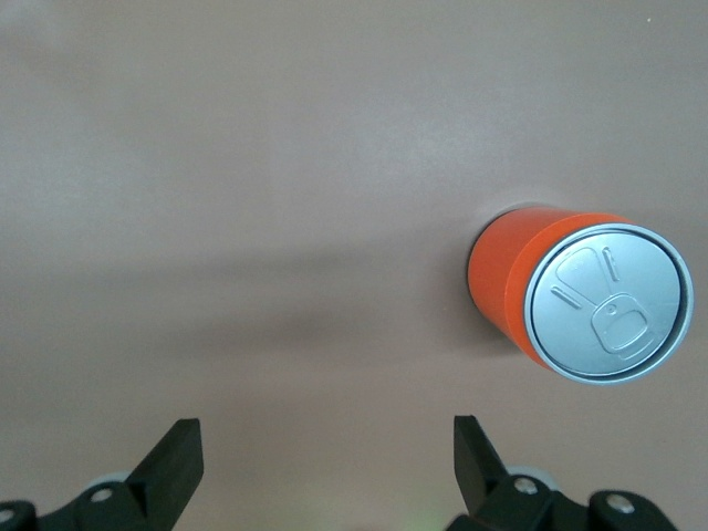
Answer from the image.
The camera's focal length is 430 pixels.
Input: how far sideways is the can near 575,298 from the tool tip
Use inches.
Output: Right 9.1 in
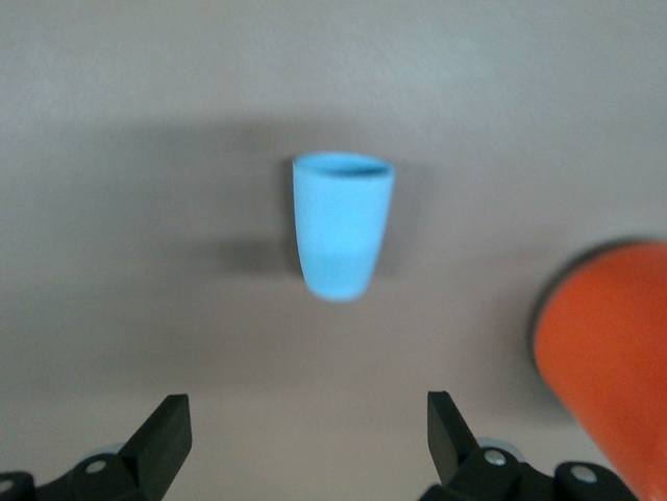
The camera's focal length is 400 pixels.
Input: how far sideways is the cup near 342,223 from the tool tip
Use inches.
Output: Right 0.7 in
